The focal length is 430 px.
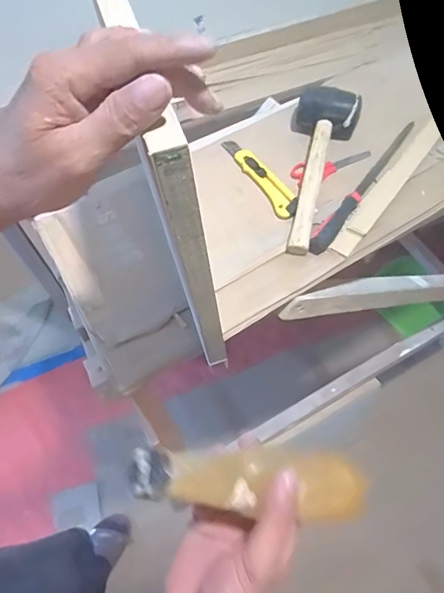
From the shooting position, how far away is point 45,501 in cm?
132.7

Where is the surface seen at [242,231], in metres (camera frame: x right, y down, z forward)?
(0.028, -0.090, 0.598)

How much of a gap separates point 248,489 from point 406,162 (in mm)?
553

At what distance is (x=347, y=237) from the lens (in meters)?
0.58

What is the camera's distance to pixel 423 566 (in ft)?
3.99

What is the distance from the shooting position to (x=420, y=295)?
0.79 m

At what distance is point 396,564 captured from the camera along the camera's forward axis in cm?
125.9

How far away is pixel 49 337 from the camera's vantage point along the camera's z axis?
1.59 m

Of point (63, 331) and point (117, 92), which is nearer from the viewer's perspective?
point (117, 92)

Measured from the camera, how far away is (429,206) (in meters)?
0.61

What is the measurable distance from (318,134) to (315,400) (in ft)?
2.08

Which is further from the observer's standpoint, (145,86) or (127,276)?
(127,276)

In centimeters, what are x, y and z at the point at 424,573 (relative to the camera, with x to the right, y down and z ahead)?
(56.0, 76.4, 119.7)

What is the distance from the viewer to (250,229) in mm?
602

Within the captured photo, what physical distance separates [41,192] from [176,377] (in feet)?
4.11

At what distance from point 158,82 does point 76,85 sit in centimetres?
4.1

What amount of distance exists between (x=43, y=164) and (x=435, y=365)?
1.56 metres

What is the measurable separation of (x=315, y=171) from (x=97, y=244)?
326 mm

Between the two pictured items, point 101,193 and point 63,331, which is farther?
point 63,331

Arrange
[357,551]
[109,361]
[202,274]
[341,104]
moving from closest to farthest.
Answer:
[202,274] < [109,361] < [341,104] < [357,551]

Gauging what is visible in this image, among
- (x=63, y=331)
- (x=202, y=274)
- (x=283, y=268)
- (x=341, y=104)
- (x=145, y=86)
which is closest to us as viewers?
(x=145, y=86)

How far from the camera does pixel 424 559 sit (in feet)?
4.04

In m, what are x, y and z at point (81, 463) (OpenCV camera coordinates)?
(-0.447, 0.532, 1.381)
